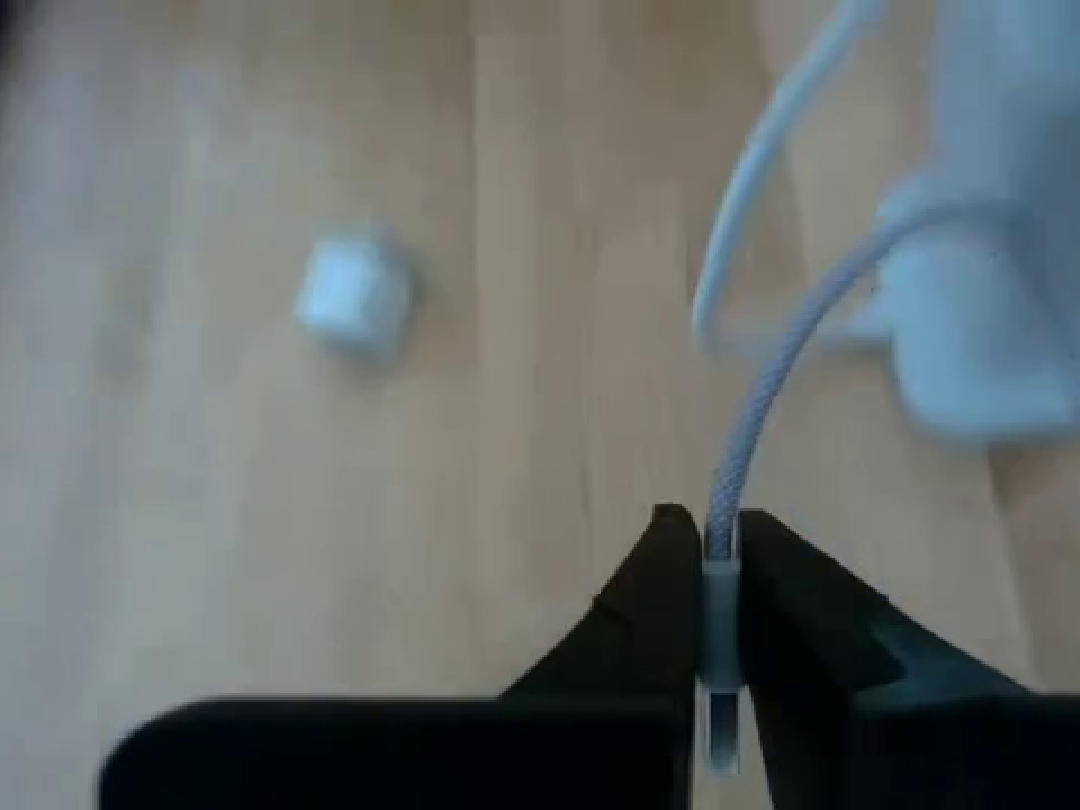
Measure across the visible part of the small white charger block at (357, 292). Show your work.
Physical size ≈ 4.0 cm
Edges: (306, 278), (410, 308)
Size in the image = √((410 − 306)² + (308 − 278)²) = 108 px
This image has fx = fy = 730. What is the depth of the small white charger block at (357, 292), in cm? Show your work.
Depth = focal length × physical size ÷ size in the image = 730 × 4.0 ÷ 108 = 27.0 cm
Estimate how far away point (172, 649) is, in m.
0.287
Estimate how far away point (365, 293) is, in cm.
28.1
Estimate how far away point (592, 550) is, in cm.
25.1
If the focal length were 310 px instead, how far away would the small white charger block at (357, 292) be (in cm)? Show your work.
Depth = focal length × physical size ÷ size in the image = 310 × 4.0 ÷ 108 = 11.5 cm
